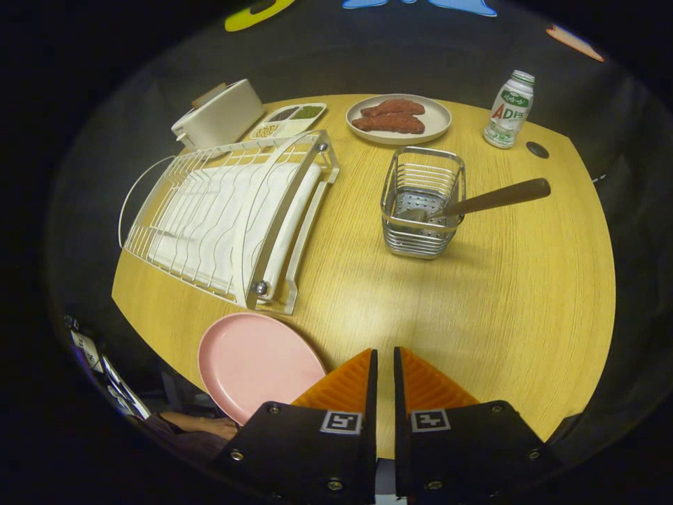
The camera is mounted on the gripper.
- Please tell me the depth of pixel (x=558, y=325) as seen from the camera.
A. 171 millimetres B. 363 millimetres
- A
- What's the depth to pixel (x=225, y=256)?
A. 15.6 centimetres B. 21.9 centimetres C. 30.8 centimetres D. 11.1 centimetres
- C
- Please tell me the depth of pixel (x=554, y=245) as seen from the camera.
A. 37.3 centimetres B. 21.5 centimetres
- B
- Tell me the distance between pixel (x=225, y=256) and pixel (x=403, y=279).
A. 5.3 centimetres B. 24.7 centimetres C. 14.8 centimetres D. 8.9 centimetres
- B
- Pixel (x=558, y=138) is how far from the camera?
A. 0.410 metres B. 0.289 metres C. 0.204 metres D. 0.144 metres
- B
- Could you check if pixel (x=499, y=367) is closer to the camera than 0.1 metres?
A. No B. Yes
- A
